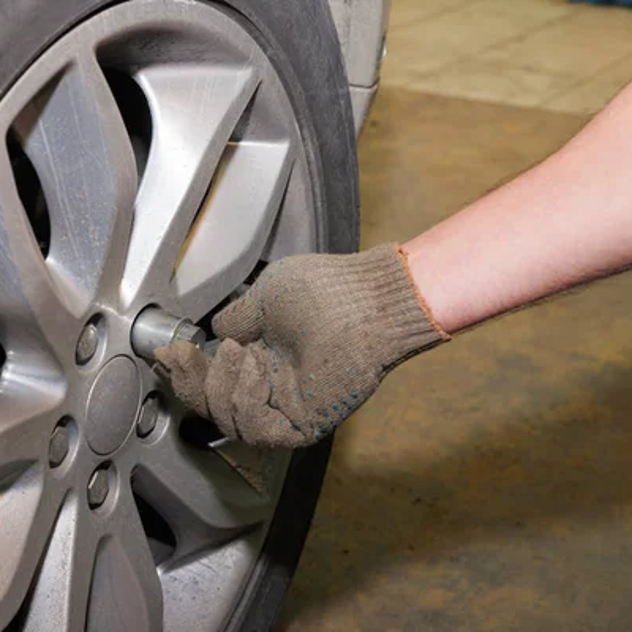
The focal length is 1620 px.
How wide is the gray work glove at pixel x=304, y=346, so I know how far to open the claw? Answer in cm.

Approximately 10.4 centimetres.

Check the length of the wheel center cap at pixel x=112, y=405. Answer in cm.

Approximately 6.1 centimetres.

